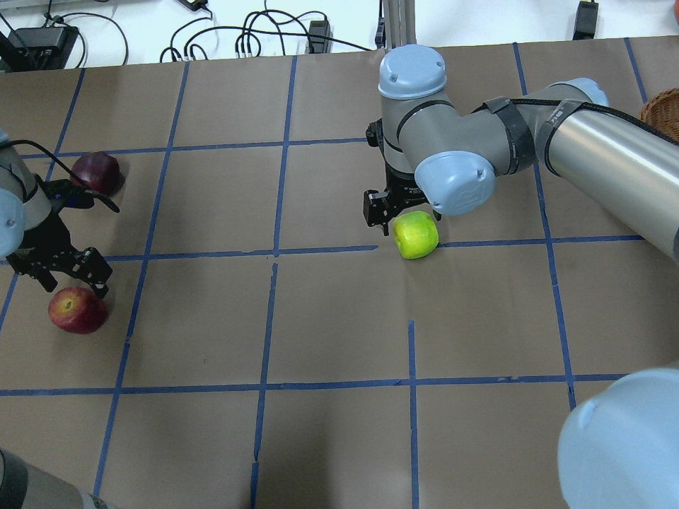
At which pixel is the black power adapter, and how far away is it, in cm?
(41, 47), 123.3 cm
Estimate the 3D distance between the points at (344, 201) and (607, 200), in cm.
58.2
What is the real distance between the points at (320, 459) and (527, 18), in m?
1.090
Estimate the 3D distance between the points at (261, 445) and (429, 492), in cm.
26.5
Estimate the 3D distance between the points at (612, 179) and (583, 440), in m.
0.255
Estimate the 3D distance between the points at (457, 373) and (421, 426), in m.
0.099
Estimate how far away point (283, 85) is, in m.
1.050
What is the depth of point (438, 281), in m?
0.855
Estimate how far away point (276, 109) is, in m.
1.033
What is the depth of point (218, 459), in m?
0.753
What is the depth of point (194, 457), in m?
0.757
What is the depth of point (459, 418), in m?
0.760
